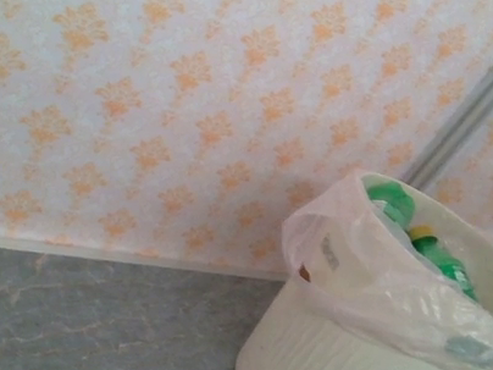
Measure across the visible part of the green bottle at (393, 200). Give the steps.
Real size ≈ 5.9 cm
Endpoints: (377, 184), (411, 219)
Size in pixels = √((411 − 377)² + (219 − 184)²) = 49 px
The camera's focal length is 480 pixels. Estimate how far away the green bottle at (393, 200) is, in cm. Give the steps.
Depth = focal length × real size / size in pixels = 480 × 5.9 / 49 = 57.8 cm
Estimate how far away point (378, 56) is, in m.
0.679
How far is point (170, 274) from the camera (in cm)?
74.4
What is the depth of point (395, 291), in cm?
42.5
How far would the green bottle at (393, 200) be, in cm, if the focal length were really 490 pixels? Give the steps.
Depth = focal length × real size / size in pixels = 490 × 5.9 / 49 = 59.0 cm
